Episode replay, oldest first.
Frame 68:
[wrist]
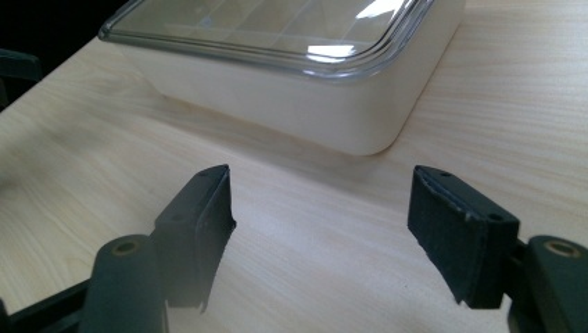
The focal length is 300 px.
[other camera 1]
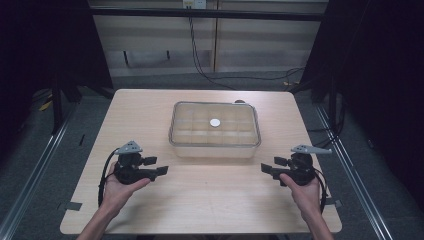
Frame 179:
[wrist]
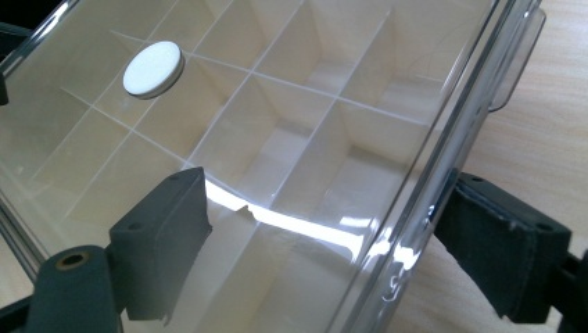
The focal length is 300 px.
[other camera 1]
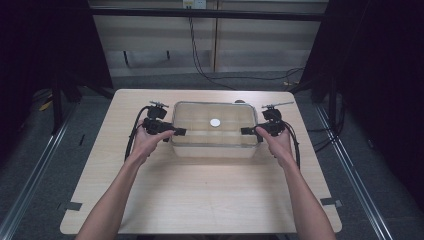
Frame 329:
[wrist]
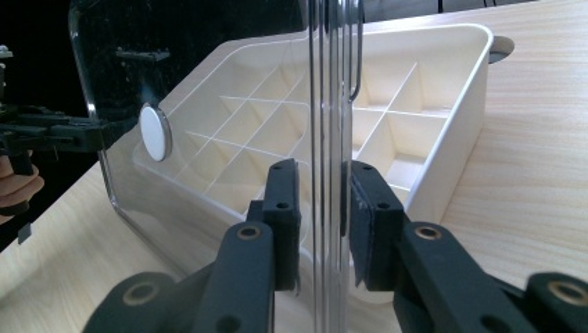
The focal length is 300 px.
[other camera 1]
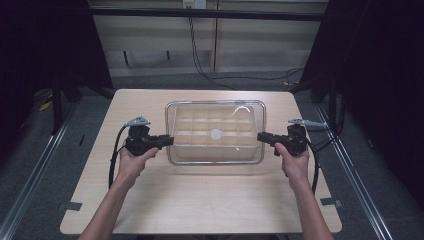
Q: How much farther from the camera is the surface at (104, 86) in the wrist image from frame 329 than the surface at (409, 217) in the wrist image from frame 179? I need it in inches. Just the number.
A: 7.7
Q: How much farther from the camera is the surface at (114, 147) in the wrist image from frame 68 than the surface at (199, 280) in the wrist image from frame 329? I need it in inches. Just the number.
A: 9.8
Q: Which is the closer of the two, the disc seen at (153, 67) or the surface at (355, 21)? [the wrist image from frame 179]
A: disc seen at (153, 67)
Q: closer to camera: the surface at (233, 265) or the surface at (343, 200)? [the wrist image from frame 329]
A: surface at (233, 265)
